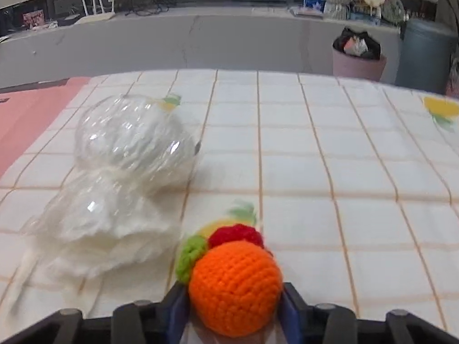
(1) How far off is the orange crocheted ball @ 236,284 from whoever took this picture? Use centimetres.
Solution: It's roughly 11.9 cm from the lens.
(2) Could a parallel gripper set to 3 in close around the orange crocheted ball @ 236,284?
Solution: yes
